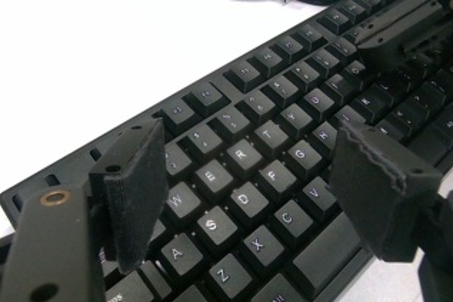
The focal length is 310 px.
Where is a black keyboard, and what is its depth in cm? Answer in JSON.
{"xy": [256, 258], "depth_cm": 12.8}
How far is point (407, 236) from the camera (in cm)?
8.1
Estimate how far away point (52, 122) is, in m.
0.18
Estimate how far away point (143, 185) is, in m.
0.09
